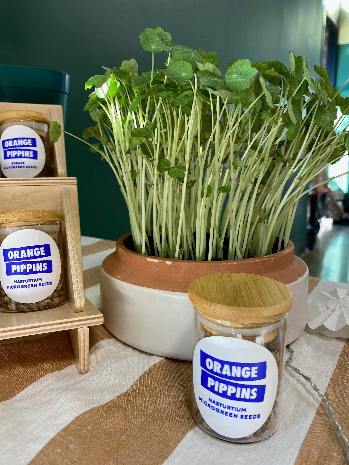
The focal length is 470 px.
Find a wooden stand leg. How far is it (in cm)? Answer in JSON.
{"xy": [80, 348], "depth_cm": 34.4}
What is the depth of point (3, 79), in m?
0.46
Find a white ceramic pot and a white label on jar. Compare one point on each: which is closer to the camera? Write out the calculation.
White ceramic pot: at (174, 307), depth ≈ 35.0 cm
White label on jar: at (233, 384), depth ≈ 26.1 cm
Depths: 26.1 < 35.0
Closer to the camera: white label on jar
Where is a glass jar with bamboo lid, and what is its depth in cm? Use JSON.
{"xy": [238, 354], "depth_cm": 26.0}
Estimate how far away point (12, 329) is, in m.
0.32
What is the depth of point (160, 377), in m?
0.34
